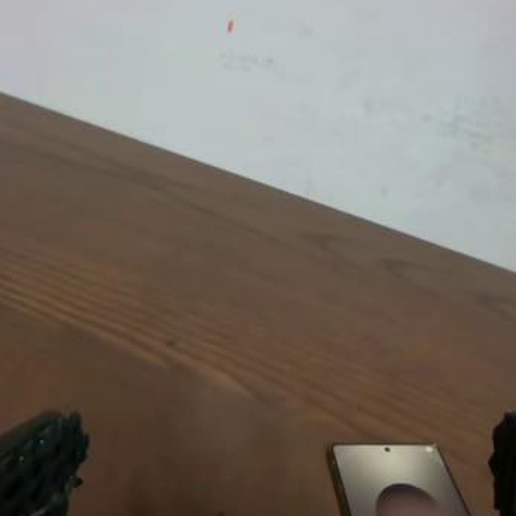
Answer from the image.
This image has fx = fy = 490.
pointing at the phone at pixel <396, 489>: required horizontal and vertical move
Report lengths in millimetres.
62 mm to the right, 167 mm down
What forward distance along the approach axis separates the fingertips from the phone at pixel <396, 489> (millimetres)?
approximately 124 mm
